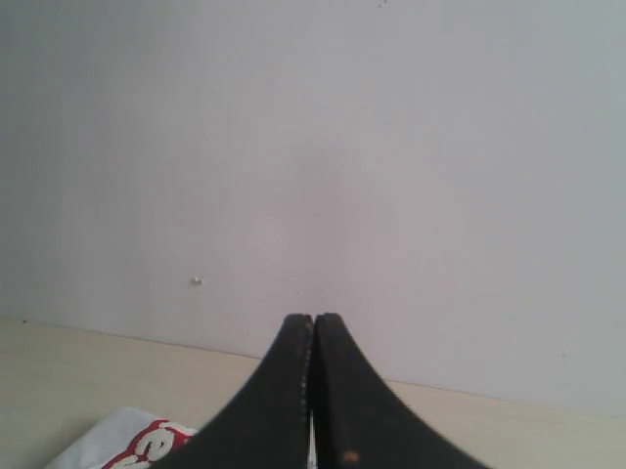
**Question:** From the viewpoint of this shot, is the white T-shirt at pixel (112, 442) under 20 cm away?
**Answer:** no

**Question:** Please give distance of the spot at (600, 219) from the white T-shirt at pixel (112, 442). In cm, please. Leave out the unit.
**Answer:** 58.9

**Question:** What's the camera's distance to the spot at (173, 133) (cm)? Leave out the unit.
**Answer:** 67.3

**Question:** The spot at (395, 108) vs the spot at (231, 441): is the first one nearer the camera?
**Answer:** no

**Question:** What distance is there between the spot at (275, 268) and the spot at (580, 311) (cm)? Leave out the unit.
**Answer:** 39.0

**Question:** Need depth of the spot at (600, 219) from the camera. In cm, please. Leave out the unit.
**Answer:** 53.7

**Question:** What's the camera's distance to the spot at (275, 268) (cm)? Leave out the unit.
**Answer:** 69.2

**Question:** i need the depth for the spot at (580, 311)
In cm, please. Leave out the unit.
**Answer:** 57.5

